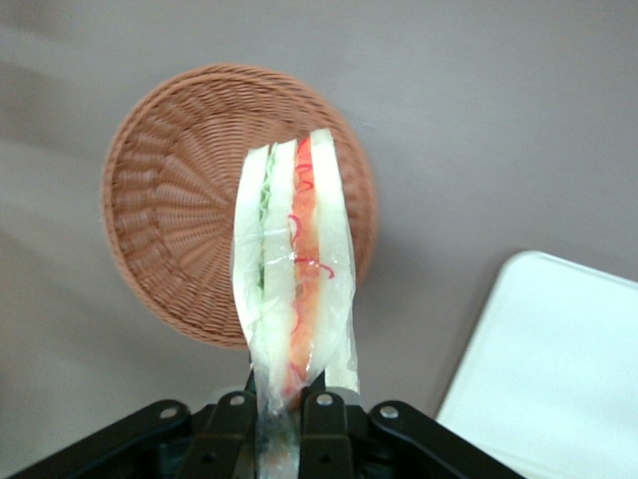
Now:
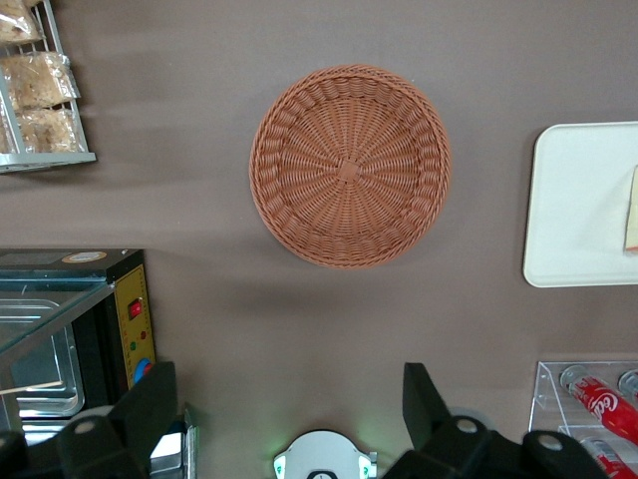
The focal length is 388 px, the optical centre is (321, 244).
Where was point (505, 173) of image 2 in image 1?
[453, 288]
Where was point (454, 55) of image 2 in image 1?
[431, 109]
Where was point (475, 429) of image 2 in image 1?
on the gripper
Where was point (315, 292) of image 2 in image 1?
[165, 347]
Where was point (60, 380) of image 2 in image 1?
out of view
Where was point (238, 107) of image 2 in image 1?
[133, 79]
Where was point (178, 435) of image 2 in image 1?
out of view
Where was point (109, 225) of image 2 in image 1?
out of view
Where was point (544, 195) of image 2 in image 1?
[495, 336]
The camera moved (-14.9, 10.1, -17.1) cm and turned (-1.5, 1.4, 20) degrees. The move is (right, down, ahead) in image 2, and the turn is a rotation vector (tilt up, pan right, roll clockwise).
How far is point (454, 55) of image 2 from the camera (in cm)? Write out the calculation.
Same point in image 1: (431, 109)
Lens distortion: small
Corrected for the turn = (431, 109) rotated by (1.5, -1.4, -20) degrees = (367, 70)
Shift in x = 367 - 454 = -87 px
Pixels from centre = 367 - 321 = 46 px
Depth = (focal length * move right - pixels from centre * move ahead) / shift = (388 * (-14.9) - 46 * (-17.1)) / (-87) = (-5781.2 - (-786.6)) / (-87) = -4994.6 / (-87) = 57.4 cm
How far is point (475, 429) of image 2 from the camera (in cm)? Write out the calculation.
Same point in image 1: it moves with the camera, so can't triangulate
Depth by eye ≈ 10.1 cm
